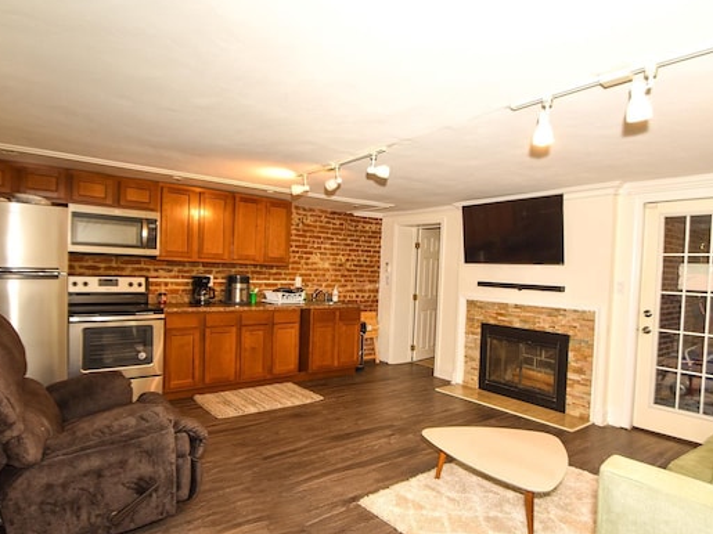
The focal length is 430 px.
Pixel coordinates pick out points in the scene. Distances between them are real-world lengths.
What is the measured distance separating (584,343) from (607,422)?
0.77 m

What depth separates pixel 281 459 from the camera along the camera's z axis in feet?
10.1

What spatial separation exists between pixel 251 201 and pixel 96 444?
3443 mm

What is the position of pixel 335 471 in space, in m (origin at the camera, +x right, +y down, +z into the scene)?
(-0.15, 1.43, 2.96)

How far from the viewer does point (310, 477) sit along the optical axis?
2841mm

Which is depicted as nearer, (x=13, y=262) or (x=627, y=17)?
(x=627, y=17)

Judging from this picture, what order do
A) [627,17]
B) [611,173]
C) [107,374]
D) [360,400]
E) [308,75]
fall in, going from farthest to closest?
[360,400]
[611,173]
[107,374]
[308,75]
[627,17]

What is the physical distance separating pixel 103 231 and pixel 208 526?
9.62 ft

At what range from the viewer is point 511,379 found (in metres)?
5.03

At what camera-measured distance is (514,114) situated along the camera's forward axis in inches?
96.1

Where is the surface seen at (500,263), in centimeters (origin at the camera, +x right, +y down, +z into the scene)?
(164, -3, 509)

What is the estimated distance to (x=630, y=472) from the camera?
1721mm

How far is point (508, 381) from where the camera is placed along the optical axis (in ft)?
16.6

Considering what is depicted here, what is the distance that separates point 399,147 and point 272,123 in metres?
0.94

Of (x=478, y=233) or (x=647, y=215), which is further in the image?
(x=478, y=233)

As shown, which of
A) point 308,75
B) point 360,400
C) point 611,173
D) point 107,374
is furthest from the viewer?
point 360,400

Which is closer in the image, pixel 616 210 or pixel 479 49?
pixel 479 49

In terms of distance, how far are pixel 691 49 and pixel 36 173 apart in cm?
456

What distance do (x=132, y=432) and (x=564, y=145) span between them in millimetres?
3164

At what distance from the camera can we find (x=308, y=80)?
2037 millimetres

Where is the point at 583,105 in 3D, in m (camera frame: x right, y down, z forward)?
(1.15, -0.82, 2.31)

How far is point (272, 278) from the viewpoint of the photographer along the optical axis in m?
5.57

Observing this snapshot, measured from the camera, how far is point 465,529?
2393mm
